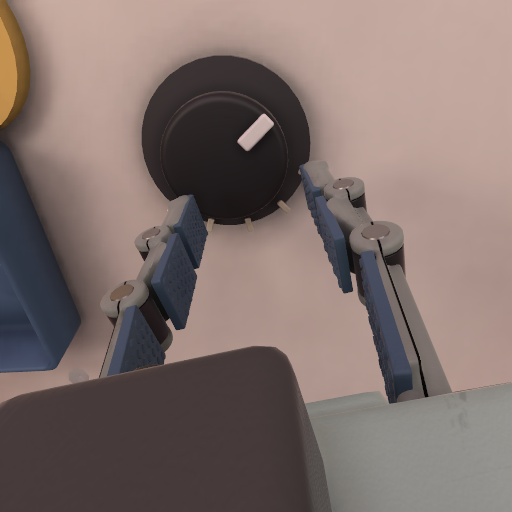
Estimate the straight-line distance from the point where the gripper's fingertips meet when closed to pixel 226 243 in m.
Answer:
0.102

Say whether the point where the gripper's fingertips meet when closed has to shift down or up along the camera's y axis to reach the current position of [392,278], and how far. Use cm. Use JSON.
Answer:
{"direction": "down", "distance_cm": 2.4}

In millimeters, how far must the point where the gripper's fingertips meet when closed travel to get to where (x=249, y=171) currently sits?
41

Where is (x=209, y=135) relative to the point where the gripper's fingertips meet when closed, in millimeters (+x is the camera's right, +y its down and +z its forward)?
(-22, -45, 18)

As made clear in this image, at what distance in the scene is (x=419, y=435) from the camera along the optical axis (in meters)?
0.044

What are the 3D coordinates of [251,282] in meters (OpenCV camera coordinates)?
(-0.004, 0.021, 0.291)

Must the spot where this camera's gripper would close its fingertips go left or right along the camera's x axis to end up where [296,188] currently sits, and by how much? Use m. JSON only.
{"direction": "right", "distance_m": 0.028}

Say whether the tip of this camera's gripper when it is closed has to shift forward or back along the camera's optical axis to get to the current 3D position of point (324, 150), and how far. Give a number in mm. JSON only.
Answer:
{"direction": "forward", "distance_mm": 63}

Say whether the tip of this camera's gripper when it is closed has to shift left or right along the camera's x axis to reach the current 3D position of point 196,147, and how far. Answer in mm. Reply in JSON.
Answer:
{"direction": "left", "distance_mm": 29}

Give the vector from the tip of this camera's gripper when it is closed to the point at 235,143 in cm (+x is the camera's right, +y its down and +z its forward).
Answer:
(-0.9, -4.2, 2.0)

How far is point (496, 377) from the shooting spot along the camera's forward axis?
357 millimetres

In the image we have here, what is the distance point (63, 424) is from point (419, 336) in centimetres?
7.6

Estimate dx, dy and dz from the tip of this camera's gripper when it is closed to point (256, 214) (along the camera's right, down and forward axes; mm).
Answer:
(2, -10, 69)

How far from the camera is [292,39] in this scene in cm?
20.1

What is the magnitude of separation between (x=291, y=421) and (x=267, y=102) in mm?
201

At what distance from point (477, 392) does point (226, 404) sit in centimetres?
3.6

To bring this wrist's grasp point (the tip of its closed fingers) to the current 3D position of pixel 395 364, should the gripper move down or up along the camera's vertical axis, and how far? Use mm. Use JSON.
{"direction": "down", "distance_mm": 39}

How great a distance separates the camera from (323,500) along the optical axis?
32mm

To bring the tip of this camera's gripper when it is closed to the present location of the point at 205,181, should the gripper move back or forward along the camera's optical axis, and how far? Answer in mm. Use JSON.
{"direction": "forward", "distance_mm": 31}

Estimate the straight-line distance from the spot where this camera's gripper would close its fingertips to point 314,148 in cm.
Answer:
9.0
